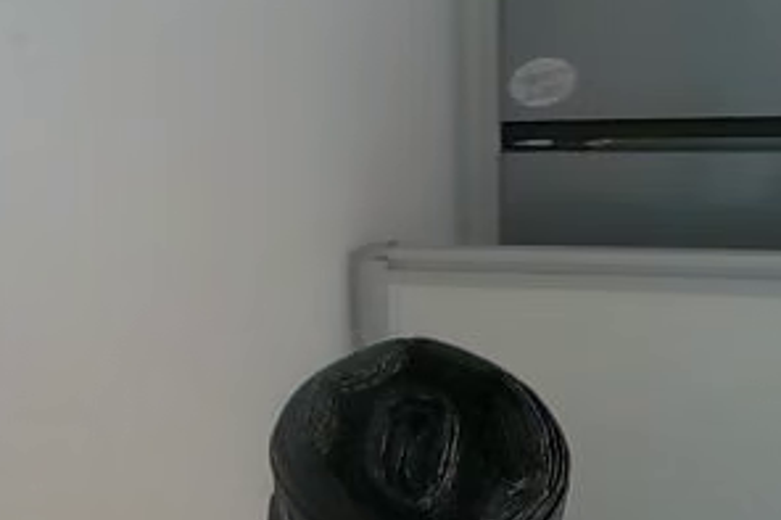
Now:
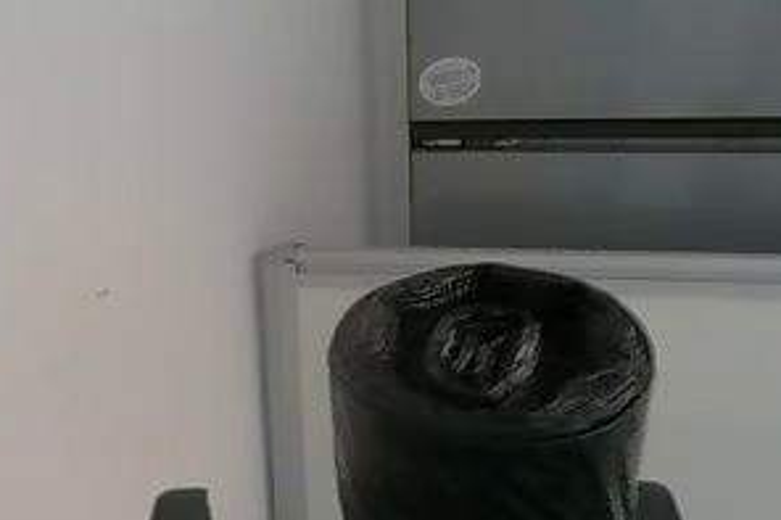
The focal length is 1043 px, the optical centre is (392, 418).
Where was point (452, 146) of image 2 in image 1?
[543, 146]
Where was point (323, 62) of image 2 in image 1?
[417, 64]
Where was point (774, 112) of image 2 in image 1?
out of view
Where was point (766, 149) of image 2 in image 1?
out of view
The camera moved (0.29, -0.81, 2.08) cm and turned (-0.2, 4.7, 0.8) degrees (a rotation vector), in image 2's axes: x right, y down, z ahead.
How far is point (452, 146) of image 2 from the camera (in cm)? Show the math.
In image 1: (543, 146)
Lens distortion: small
With the camera's turn undone = (543, 146) rotated by (0.2, -4.7, -0.8) degrees = (453, 143)
Disparity in y = 143 - 146 = -3 px, too small to triangulate
Depth ≈ 111.1 cm
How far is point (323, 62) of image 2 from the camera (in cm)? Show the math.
In image 1: (417, 64)
Lens distortion: small
With the camera's turn undone = (417, 64) rotated by (0.2, -4.7, -0.8) degrees = (326, 60)
Disparity in x = 326 - 323 = 3 px, too small to triangulate
Depth ≈ 94.7 cm
